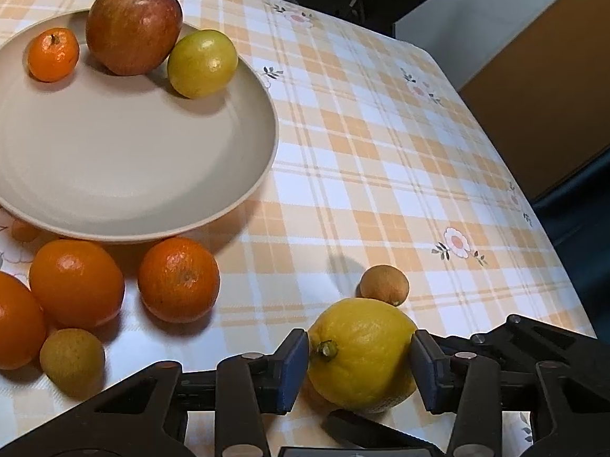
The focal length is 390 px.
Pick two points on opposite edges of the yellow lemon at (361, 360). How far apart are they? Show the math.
Real size ≈ 4.7 cm
Opposite edges: (360, 411), (363, 298)
Size in the image = √((363 - 360)² + (411 - 298)²) = 113 px
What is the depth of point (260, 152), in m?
0.224
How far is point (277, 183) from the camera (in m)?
0.249
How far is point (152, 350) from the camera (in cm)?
15.5
